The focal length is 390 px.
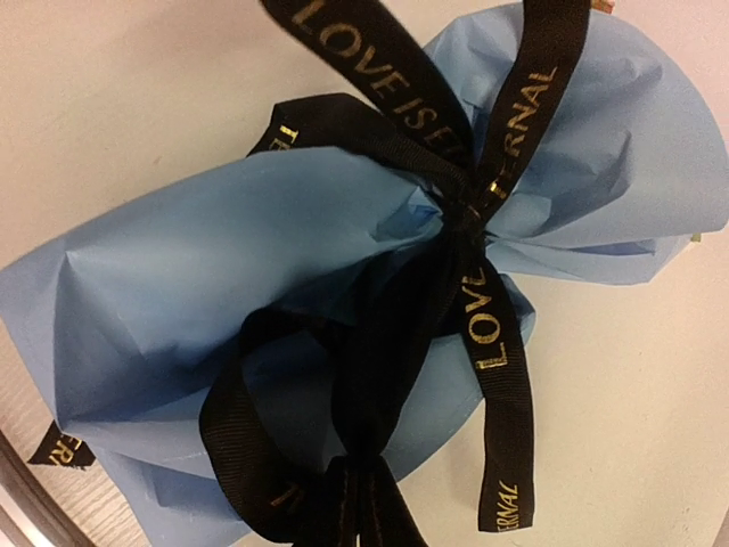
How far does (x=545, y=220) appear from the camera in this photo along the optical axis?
0.129 m

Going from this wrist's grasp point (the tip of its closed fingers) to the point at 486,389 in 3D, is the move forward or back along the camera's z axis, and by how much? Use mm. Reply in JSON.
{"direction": "forward", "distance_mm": 28}

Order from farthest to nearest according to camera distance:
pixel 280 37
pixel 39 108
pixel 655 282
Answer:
pixel 655 282, pixel 280 37, pixel 39 108

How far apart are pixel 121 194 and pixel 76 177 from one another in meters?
0.027

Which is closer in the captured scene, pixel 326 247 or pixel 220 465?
pixel 220 465

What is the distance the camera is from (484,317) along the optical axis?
0.392ft

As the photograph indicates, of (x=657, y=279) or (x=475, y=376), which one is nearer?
(x=475, y=376)

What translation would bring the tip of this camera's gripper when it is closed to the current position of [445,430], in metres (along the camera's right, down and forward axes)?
(0.027, -0.001, 0.024)

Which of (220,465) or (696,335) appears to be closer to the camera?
(220,465)

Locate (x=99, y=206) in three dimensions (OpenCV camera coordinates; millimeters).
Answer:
(-117, -31, 151)

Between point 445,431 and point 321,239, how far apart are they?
7.4 cm

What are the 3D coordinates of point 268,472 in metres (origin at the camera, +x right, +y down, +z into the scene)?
(-0.022, 0.050, 0.089)

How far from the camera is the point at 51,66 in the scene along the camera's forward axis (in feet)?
0.496

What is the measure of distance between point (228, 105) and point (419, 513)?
19.1 centimetres

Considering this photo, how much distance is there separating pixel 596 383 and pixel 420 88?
0.228m

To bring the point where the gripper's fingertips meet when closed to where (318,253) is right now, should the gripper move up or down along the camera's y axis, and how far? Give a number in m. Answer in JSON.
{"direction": "up", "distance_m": 0.058}

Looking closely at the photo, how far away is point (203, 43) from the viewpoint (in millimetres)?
182

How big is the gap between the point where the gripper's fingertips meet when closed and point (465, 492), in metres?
0.120

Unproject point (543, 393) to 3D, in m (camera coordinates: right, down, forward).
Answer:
(0.111, 0.071, 0.207)

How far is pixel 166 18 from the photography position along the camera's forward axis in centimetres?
17.8

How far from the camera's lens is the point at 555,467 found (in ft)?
0.659

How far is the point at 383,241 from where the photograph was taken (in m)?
0.128

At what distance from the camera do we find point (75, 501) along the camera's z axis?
0.121m

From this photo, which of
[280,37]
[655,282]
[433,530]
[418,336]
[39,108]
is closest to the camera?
[433,530]

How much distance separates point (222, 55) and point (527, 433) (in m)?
0.232

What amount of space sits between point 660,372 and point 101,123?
1.387ft

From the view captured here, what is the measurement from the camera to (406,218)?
130 millimetres
